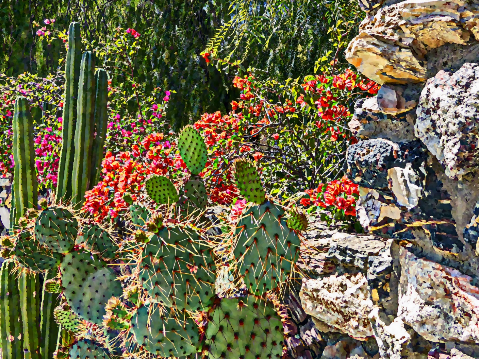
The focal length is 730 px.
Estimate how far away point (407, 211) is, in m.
1.683
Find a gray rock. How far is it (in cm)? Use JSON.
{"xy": [466, 114], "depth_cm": 154.1}
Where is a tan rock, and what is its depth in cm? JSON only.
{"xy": [339, 303], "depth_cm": 213.7}
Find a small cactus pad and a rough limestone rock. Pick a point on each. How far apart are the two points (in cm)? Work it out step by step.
Small cactus pad: at (265, 248), depth ≈ 200.3 cm
Rough limestone rock: at (413, 36), depth ≈ 168.6 cm
Difference in the image plane ≈ 66.5 cm
Depth difference = 200.3 - 168.6 = 31.7 cm
Straight-line distance = √(difference in the image plane² + depth difference²) = √(66.5² + 31.7²) = 73.7 cm
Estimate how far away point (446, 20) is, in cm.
162.2
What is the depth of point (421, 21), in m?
1.660
